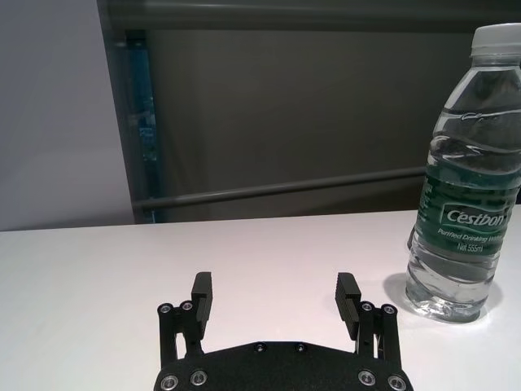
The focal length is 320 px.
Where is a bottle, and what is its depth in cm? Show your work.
Position in the image: (468, 204)
Endpoints: (439, 319), (507, 25)
Apparent span = √((507 - 439)² + (319 - 25)²) = 302 px
Actual span ≈ 22.7 cm
Depth = focal length · actual span / apparent span = 320 · 22.7 / 302 = 24.1 cm
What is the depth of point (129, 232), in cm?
44.0
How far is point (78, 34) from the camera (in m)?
0.381
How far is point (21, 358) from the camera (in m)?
0.243
